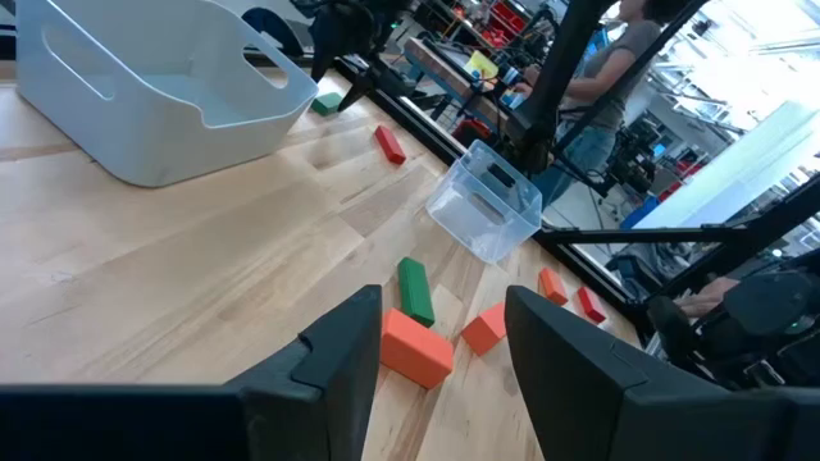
lateral offset of the orange block at (417, 352) from the gripper fingers? In meters, please.
Answer: 0.008m to the left.
lateral offset of the green block at (417, 302) from the gripper fingers? In meters, please.
Answer: 0.007m to the left.
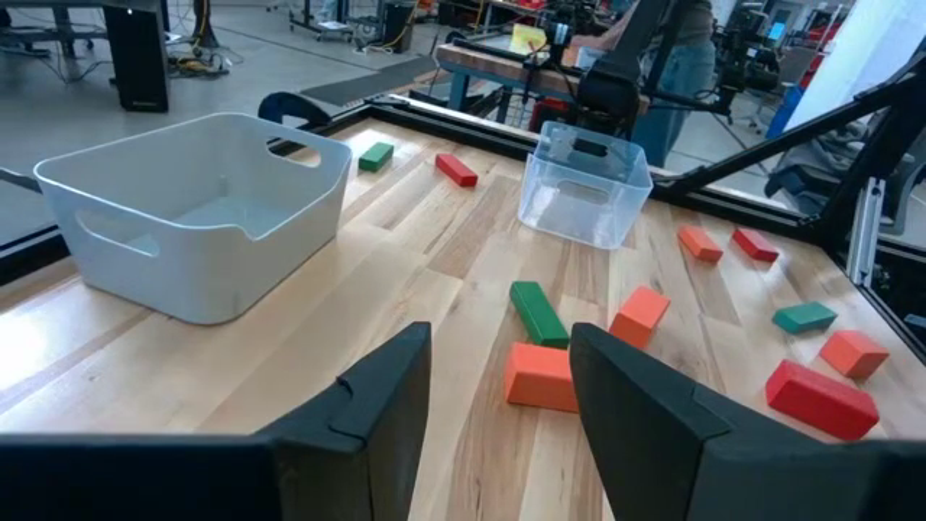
lateral offset of the green block at (544, 327) from the gripper fingers? In meters, please.
Answer: 0.050m to the right.
lateral offset of the red block at (805, 395) from the gripper fingers? In meters, please.
Answer: 0.242m to the right.
